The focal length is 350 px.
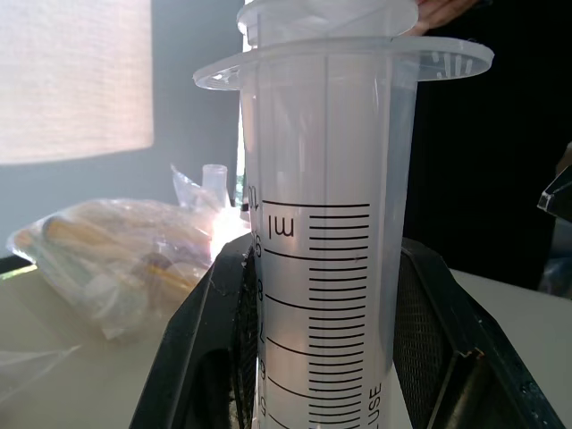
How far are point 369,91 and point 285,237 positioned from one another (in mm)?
32

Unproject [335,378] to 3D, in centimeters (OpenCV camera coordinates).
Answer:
(1.1, 3.5, 7.9)

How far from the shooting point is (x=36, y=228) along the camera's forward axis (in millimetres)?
497

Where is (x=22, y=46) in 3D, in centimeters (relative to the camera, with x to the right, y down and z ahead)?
(-43.1, -28.6, 57.9)

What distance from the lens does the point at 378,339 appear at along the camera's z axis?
0.08m

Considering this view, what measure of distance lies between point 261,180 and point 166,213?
1.613ft

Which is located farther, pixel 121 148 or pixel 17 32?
pixel 121 148

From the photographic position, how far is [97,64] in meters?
0.69

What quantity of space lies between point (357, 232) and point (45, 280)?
533 millimetres

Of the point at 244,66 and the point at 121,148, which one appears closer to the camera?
the point at 244,66

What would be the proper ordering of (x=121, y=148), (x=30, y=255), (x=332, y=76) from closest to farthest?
(x=332, y=76), (x=30, y=255), (x=121, y=148)

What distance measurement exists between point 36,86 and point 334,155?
0.74m

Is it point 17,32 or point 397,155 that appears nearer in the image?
point 397,155

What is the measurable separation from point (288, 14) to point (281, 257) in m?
0.05

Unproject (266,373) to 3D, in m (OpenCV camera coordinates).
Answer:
(-0.004, 0.037, 0.086)

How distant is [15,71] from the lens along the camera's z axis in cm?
58.3

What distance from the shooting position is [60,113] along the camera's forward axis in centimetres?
67.0

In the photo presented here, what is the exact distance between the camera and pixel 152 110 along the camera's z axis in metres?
0.85

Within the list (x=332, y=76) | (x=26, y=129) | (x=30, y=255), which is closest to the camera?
(x=332, y=76)

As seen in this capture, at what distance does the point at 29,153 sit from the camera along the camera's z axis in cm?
65.4

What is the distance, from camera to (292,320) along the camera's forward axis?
0.252ft

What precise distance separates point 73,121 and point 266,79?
774 mm

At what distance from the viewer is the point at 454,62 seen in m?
0.07
